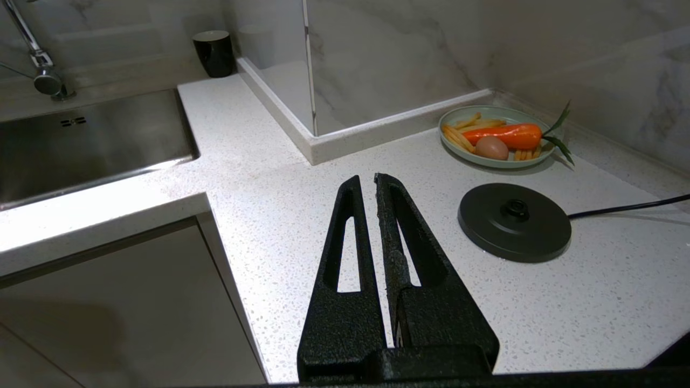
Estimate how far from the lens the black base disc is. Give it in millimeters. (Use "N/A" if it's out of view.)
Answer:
440 mm
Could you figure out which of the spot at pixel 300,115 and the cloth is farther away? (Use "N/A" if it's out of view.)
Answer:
N/A
